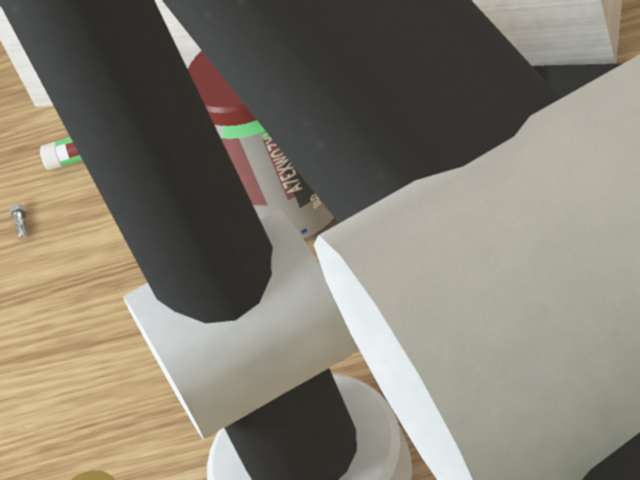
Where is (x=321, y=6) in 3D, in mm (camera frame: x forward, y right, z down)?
(509, 0, -56)

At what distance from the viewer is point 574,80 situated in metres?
1.26

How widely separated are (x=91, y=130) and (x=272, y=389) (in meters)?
0.16

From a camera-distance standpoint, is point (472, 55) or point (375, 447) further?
point (375, 447)

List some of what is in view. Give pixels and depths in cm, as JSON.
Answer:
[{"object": "bolt", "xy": [18, 218], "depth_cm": 131.0}]

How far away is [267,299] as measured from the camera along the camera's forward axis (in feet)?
3.24

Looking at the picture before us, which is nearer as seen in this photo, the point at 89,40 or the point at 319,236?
the point at 319,236

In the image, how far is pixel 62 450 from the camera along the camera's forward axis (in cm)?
119.2

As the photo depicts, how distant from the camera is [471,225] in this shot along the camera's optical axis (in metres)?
0.46

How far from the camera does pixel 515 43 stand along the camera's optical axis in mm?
1269

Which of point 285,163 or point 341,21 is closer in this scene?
point 341,21

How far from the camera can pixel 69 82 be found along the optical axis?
907 mm

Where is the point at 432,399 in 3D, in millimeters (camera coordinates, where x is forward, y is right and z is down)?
(447, 24, 34)

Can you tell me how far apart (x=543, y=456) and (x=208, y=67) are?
0.75m

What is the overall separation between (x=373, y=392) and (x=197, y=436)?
11.4 cm

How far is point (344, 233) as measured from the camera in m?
0.47

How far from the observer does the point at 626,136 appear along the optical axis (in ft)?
1.52

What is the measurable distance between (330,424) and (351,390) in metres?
0.06
